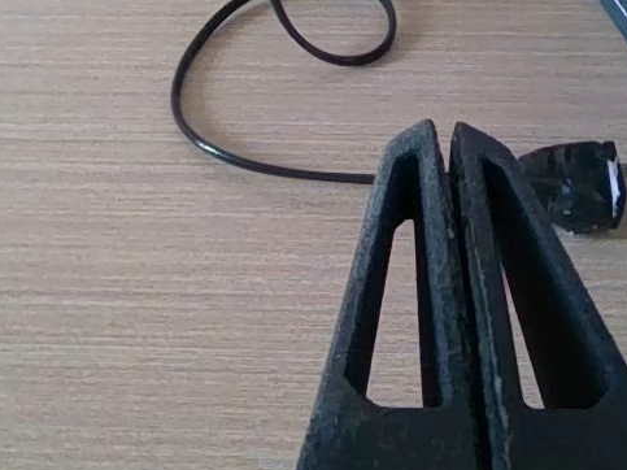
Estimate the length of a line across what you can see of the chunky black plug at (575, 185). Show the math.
Physical size ≈ 3.1 cm
Edges: (567, 143), (585, 233)
Size in pixels = sqrt((585 - 567)^2 + (233 - 143)^2) = 92 px
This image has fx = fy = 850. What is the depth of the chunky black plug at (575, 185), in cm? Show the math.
Distance = focal length * physical size / size in pixels = 850 * 3.1 / 92 = 28.6 cm
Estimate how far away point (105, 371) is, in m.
0.26
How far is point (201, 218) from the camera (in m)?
0.29
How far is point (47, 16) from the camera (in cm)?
37.3
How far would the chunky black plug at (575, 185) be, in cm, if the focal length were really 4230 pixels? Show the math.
Distance = focal length * physical size / size in pixels = 4230 * 3.1 / 92 = 142.5 cm
